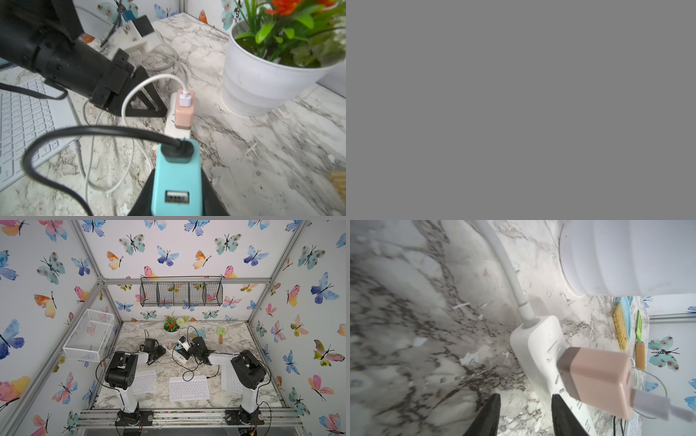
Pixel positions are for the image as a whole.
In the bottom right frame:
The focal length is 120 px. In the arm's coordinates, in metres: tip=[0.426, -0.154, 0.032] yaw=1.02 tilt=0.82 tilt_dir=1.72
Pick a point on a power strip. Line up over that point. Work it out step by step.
Power strip: pixel (536, 339)
Spot straight below the gripper: (511, 389)
Gap right in the picture ≈ -0.003 m
Gap up in the picture ≈ 0.043 m
Picture right, in the arm's axes = (cos(yaw), sin(yaw)) = (cos(1.02), sin(1.02)) = (0.523, 0.852)
Picture up, in the arm's axes = (-sin(yaw), cos(yaw)) = (-0.852, 0.523)
Move = gap right × picture right + gap up × picture up = -0.003 × (0.523, 0.852) + 0.043 × (-0.852, 0.523) = (-0.038, 0.020) m
Target = tip + move = (0.426, -0.154) + (-0.038, 0.020) = (0.388, -0.134) m
Length of the move = √((-0.038)² + 0.020²) = 0.043 m
Lined up before moving (within 0.02 m)? 0.043 ≥ 0.02, so no
